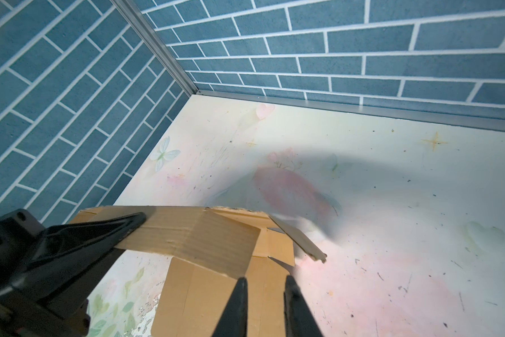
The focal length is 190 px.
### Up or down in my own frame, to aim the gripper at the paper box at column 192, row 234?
Down

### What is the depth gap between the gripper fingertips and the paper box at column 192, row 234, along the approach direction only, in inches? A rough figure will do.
About 2 inches

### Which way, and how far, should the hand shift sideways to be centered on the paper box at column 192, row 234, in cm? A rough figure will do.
Left 6 centimetres

